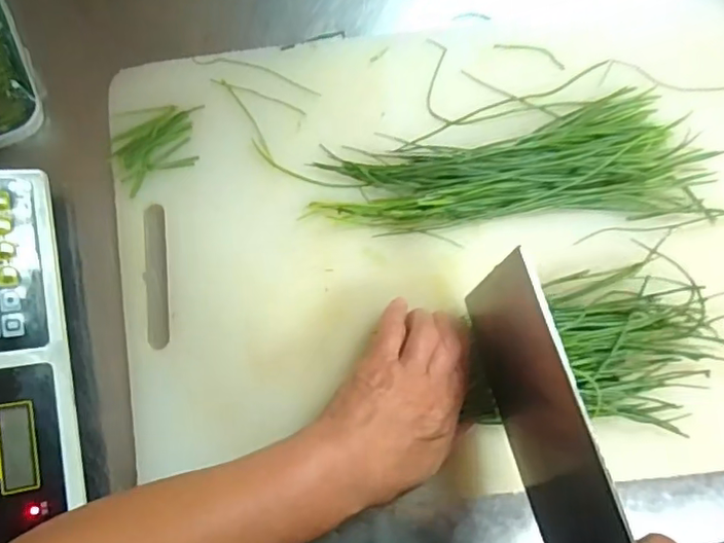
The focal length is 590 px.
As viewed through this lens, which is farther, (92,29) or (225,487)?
(92,29)

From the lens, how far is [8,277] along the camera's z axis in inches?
14.61

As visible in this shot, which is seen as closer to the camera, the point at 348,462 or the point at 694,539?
the point at 348,462

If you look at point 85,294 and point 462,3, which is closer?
point 85,294

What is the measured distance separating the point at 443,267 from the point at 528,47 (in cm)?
18.2

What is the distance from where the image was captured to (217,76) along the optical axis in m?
0.449

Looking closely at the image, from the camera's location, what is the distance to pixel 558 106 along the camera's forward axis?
46.5cm

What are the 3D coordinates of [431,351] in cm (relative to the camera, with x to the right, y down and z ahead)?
(3.9, 4.9, 37.5)

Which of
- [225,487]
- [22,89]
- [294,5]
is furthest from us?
[294,5]

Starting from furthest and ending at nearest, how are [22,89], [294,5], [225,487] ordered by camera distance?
[294,5] > [22,89] > [225,487]

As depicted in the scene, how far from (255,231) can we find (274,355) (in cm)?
9.0

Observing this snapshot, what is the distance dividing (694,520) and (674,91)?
11.59 inches

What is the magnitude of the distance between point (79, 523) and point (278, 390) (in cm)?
16.5

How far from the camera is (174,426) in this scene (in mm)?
395

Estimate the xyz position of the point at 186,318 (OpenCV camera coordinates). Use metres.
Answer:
(-0.127, 0.034, 0.409)

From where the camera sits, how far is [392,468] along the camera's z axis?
0.351 m

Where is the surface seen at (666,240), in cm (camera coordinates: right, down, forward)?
(19.8, -2.0, 44.4)

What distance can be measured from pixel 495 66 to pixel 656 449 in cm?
28.7

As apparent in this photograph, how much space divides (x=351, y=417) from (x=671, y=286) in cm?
22.9

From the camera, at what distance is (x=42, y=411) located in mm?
362

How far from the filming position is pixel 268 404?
412 millimetres

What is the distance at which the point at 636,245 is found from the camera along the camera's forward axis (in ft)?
1.439

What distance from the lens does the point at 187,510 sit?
0.983ft
